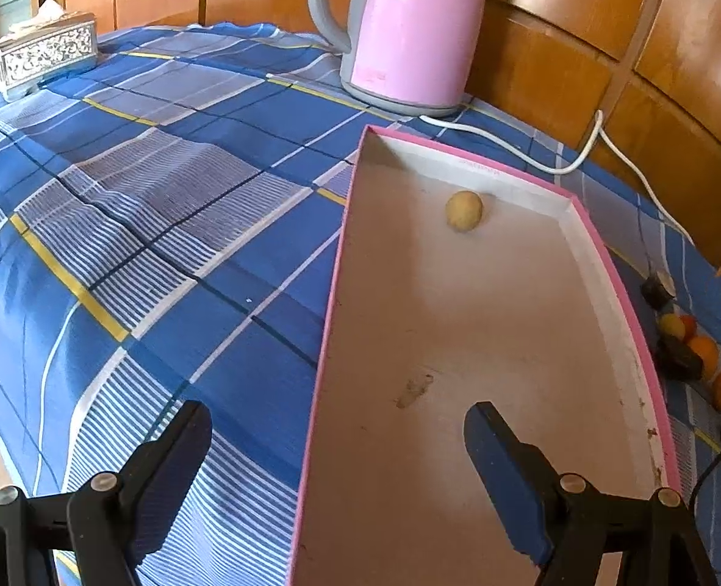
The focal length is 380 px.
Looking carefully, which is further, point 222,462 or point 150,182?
point 150,182

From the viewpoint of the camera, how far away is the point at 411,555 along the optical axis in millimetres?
116

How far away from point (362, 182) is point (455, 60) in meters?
0.22

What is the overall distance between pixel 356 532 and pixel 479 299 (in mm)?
143

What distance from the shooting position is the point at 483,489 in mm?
139

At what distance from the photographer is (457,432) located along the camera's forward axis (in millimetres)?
154

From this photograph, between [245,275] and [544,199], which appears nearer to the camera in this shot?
[245,275]

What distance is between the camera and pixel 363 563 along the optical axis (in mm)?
111

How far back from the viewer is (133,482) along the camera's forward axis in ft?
0.21

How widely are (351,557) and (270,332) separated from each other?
0.10 meters

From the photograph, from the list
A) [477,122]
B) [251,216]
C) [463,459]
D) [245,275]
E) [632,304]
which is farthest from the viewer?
[477,122]

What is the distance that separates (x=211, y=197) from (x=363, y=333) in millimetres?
135

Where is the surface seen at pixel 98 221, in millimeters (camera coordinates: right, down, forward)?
(-162, -46, 189)

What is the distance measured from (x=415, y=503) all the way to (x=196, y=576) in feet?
0.33

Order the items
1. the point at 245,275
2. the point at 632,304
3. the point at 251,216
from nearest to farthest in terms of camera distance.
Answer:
the point at 245,275 < the point at 251,216 < the point at 632,304

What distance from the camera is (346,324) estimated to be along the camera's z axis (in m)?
0.18

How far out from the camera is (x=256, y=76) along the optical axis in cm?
38.9

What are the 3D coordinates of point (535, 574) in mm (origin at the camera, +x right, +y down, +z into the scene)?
(79, 121, 115)

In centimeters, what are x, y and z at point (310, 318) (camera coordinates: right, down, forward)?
(-2.4, 1.2, 17.8)

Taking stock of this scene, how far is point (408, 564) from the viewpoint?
0.372 feet

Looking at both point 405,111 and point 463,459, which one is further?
point 405,111

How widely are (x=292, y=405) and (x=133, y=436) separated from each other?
0.07 m

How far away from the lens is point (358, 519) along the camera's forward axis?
0.402ft
